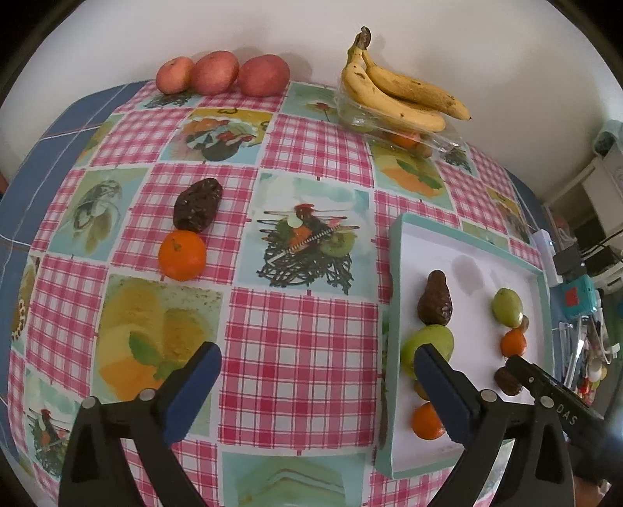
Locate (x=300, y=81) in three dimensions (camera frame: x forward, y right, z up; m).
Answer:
(0.325, -0.028, 0.345)

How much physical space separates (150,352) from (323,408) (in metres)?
0.141

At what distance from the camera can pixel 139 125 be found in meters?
0.214

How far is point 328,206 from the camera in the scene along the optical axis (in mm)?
227

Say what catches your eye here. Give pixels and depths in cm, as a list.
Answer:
- white tray (395, 273): 19.2 cm
- dark avocado (197, 208): 16.5 cm
- orange (182, 256): 15.1 cm

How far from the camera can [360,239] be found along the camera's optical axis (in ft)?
0.733

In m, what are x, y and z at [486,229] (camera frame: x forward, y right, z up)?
(0.273, 0.242, 0.063)

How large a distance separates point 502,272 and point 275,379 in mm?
313

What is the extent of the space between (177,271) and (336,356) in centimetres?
13.6

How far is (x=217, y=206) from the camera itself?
0.188 m

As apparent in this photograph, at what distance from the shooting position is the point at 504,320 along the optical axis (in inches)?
8.28

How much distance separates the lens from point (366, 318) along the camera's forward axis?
0.197m

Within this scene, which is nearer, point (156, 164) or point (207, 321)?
point (207, 321)

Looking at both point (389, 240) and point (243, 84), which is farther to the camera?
point (243, 84)

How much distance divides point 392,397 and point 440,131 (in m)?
0.344

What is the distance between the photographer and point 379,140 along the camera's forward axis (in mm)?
294

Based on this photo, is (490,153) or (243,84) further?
(490,153)

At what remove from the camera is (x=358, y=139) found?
28.3cm
